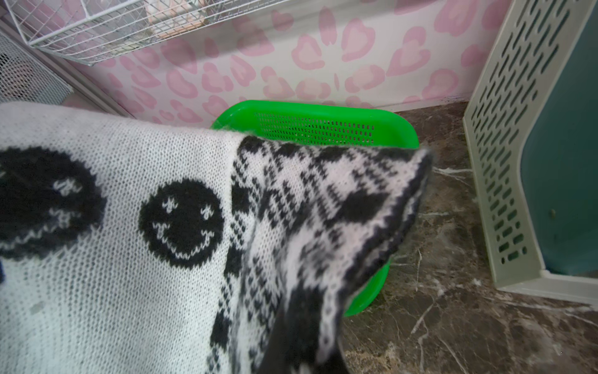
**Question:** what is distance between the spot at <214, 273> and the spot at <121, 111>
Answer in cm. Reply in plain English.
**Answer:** Close to 66.0 centimetres.

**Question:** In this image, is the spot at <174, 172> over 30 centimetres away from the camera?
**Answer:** nope

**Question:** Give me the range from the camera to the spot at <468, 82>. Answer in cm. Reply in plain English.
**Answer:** That's 39.2 centimetres.

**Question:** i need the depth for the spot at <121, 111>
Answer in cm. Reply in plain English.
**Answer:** I'd estimate 58.3 centimetres.

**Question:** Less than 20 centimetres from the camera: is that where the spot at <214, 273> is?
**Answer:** yep

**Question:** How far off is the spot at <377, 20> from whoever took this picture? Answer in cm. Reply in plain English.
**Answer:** The camera is 33.7 centimetres from the spot at <377, 20>.

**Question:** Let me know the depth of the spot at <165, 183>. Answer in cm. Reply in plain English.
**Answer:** Estimated at 14.5 centimetres.

